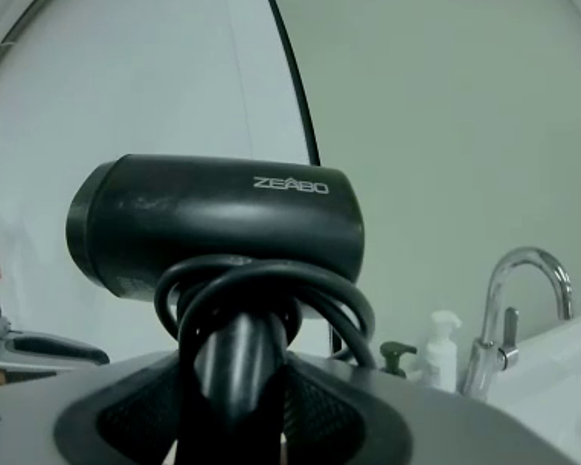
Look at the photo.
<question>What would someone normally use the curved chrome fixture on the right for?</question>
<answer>It is a tap, normally used to run water into a basin.</answer>
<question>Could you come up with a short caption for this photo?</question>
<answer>A black hair dryer wrapped in its own cord near a sink.</answer>
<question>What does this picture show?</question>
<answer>A black hair dryer with its cord wound around the handle stands in front of a robot's gripper, with a chrome tap, two pump bottles and a pale wall behind it.</answer>
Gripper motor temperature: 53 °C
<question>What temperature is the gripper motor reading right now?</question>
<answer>53 °C</answer>
<question>Depth of the barrel at pixel x=220, y=224 from the viewer? (Unit: inches) A rough figure will do. Just the number.</question>
<answer>4</answer>
<question>Can you measure the barrel at pixel x=220, y=224 to the point at x=67, y=148? (Unit: inches) A rough figure will do. Just the number.</question>
<answer>31</answer>
<question>Estimate the distance between the camera and the point at x=260, y=357. (Unit: inches) A rough figure will do. Just the number.</question>
<answer>3</answer>
